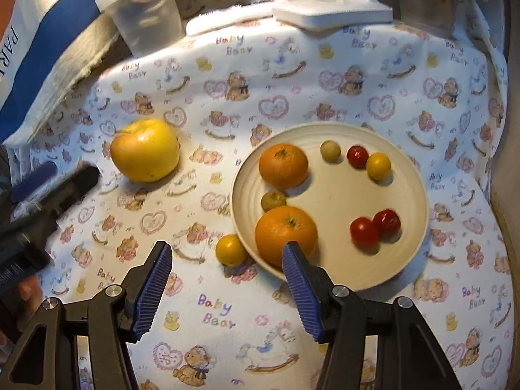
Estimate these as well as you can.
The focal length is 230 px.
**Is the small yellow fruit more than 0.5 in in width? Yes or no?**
yes

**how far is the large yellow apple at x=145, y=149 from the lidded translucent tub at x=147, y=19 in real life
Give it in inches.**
About 6.4 in, straight-line.

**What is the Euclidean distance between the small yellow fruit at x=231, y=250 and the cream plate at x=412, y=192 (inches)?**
About 7.3 in.

